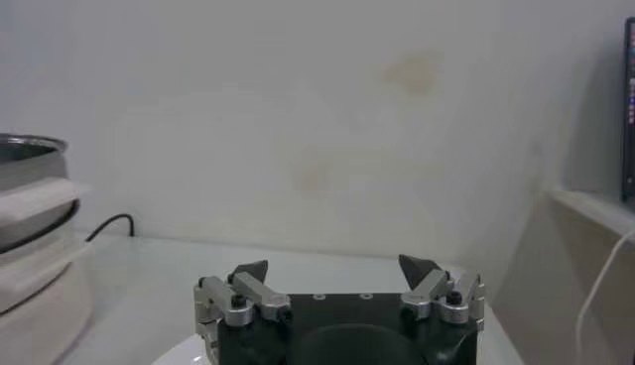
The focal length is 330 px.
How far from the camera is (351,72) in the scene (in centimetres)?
51.5

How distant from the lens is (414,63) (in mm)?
502

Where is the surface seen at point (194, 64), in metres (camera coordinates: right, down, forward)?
(-0.206, -0.204, 0.537)

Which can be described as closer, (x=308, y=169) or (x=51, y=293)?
(x=51, y=293)

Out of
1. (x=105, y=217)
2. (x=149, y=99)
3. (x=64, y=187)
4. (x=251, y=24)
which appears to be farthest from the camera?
(x=105, y=217)

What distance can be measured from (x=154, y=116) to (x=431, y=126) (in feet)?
1.547

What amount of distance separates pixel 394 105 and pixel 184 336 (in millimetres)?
442

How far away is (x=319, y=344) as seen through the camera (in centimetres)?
12.9

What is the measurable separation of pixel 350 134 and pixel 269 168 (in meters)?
0.152

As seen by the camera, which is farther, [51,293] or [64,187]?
[51,293]

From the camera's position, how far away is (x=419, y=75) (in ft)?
1.658

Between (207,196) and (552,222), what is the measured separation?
60.1 centimetres

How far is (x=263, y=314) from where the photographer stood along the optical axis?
14.8 centimetres

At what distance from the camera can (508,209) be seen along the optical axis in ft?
1.801

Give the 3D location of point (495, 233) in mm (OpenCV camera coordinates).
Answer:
(304, 78, 563)

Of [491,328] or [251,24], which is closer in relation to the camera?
[491,328]

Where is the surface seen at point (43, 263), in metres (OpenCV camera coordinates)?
(-0.264, 0.071, 0.308)

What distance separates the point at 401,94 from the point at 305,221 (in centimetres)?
27.1

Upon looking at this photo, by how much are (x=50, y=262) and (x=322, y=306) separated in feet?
1.004

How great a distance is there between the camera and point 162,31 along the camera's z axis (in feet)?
1.731

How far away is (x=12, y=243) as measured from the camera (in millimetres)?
302

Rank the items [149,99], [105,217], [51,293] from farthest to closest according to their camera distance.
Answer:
[105,217], [149,99], [51,293]

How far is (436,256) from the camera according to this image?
23.03 inches
